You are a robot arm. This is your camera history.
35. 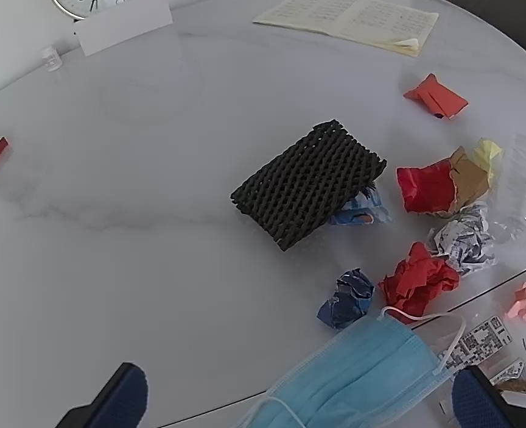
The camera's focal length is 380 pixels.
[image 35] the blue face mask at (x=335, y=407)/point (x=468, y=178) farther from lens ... Point (x=468, y=178).
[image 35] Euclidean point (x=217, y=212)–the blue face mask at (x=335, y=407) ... 23 centimeters.
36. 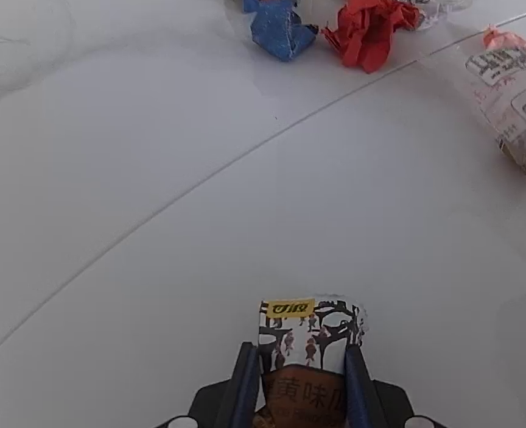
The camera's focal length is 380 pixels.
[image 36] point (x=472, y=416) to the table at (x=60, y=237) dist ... 22 centimeters.
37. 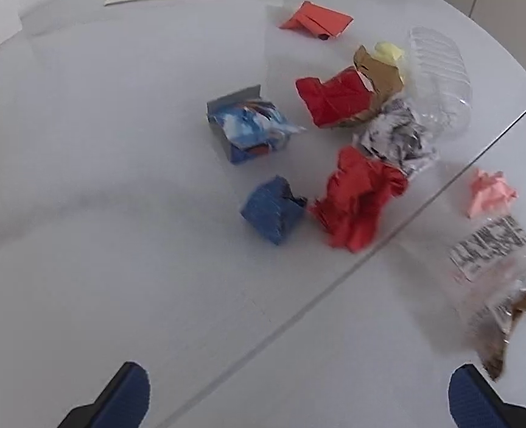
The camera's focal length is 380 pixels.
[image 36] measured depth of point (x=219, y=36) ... 26 centimeters.
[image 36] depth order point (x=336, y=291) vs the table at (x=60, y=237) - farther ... The table at (x=60, y=237).
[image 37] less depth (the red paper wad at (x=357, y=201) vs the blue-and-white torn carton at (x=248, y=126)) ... The red paper wad.
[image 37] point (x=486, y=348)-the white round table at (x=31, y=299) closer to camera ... Point (x=486, y=348).
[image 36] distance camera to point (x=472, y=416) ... 12 centimeters.
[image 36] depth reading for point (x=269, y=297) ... 16 centimeters.
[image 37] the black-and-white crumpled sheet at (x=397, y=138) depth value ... 26 centimeters.
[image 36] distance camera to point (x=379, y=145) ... 20 centimeters.
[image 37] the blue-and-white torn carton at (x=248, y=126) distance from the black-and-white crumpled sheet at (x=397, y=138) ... 11 centimeters.
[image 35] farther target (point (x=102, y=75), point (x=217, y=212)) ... Point (x=102, y=75).
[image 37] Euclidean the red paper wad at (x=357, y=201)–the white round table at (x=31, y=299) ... 25 centimeters.
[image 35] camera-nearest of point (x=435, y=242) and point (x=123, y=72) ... Point (x=435, y=242).
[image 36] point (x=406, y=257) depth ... 16 centimeters.
